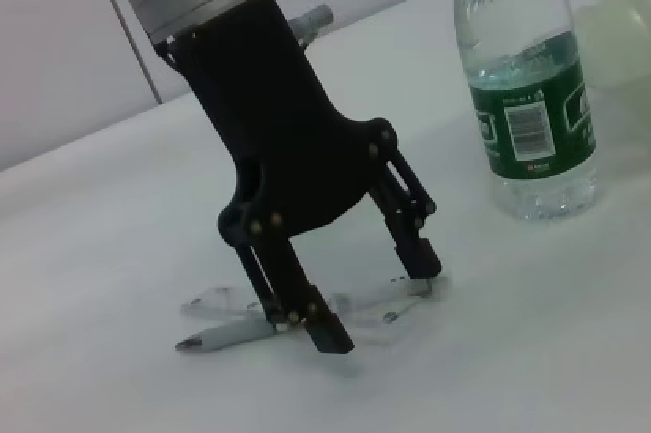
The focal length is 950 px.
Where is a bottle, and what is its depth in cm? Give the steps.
Pixel: (511, 5)
Edge pixels: (460, 56), (573, 35)
Span in pixels = sqrt((573 - 460)**2 + (56 - 35)**2) = 115 px
Physical span ~ 5.8 cm
Distance = focal length * physical span / span in pixels = 950 * 5.8 / 115 = 47.9 cm
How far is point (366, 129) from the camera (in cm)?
41.7
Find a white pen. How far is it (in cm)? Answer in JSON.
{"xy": [248, 329], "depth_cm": 49.8}
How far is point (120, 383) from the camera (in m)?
0.499
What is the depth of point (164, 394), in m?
0.480
